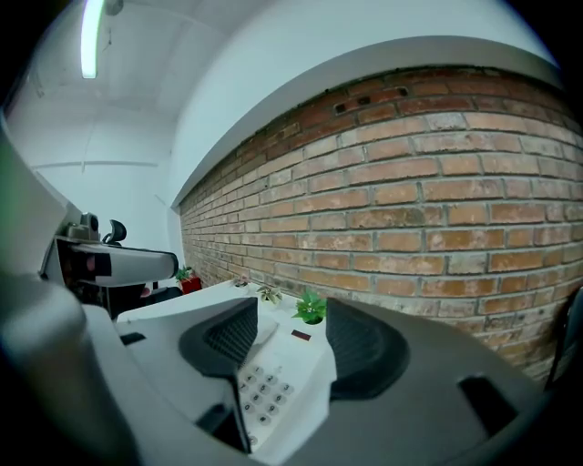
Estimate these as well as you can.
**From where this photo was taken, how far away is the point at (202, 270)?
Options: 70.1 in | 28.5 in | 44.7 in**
44.7 in

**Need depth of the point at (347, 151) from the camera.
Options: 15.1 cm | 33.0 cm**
33.0 cm

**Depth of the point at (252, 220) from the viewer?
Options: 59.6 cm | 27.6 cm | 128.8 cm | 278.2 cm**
59.6 cm

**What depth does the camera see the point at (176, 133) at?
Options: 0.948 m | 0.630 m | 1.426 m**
1.426 m

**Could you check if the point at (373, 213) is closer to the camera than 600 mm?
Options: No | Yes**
Yes

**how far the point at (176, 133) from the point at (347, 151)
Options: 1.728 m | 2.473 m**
2.473 m

